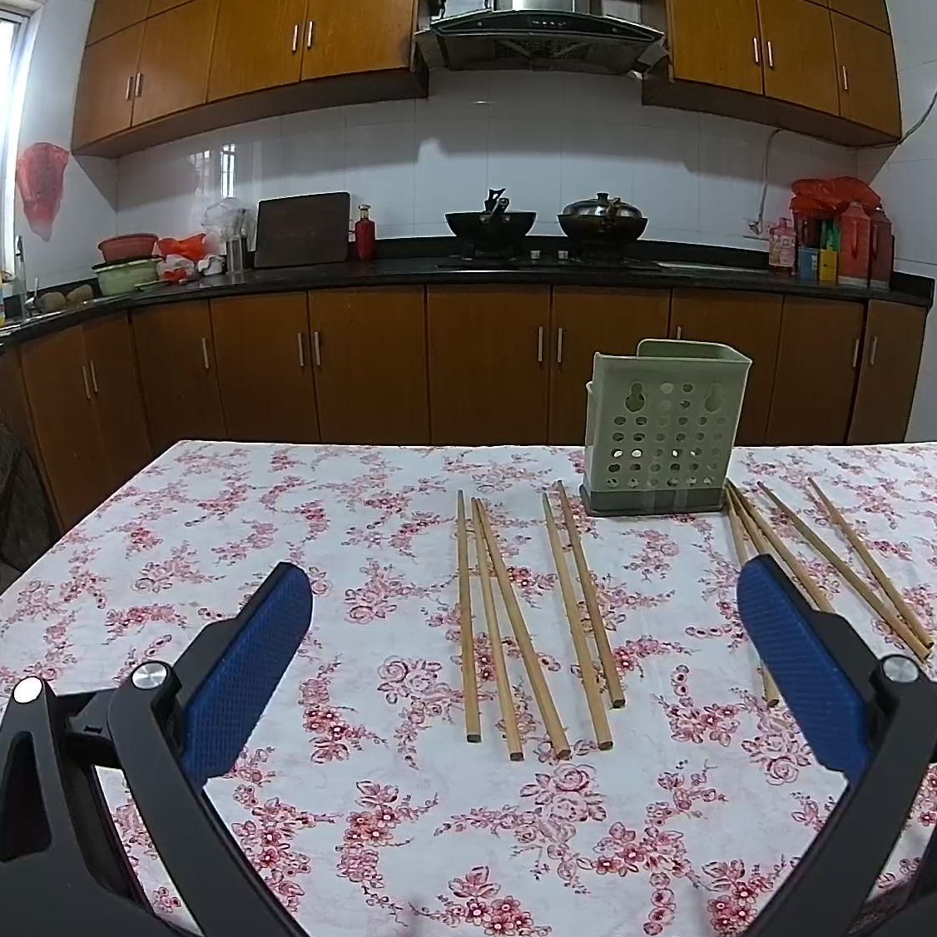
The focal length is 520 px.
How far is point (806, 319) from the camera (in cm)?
158.2
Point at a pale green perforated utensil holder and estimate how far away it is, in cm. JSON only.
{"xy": [659, 433], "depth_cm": 41.8}
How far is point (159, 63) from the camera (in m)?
1.287
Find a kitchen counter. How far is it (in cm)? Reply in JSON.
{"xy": [541, 273], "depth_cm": 149.9}
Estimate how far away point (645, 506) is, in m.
0.442
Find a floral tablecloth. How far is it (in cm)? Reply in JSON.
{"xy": [359, 807], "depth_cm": 17.5}
